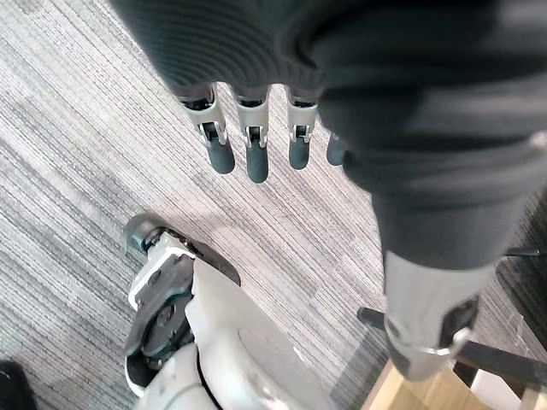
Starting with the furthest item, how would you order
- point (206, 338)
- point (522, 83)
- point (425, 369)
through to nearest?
point (206, 338) → point (425, 369) → point (522, 83)

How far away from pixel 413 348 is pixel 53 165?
1.660ft

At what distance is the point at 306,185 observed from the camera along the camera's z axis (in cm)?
50.1

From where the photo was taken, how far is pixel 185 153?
1.432ft

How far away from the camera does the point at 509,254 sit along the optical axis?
0.631 m

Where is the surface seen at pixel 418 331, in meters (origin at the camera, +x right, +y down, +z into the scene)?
(0.036, 0.031, 0.067)

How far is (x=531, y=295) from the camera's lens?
2.207 feet

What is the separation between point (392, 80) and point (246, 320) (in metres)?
0.126

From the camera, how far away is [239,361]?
10.6cm

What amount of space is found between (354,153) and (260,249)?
41.4 cm

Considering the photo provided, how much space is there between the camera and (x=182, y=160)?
17.07 inches

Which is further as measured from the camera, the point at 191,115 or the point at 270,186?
the point at 270,186

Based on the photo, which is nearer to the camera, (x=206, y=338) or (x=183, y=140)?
(x=206, y=338)

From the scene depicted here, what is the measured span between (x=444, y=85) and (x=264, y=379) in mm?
110

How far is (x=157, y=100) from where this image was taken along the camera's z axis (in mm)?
431

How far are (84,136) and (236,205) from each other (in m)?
0.256

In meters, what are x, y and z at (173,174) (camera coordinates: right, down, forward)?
(-0.179, -0.062, 0.428)

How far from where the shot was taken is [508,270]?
0.647 m

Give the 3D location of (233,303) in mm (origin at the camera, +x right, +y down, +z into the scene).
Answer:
(-27, 52, 144)

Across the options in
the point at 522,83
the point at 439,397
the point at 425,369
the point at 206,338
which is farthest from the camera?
the point at 439,397

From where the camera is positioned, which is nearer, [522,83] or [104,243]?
[522,83]

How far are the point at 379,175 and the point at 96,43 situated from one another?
546 mm

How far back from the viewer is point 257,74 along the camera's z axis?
74mm
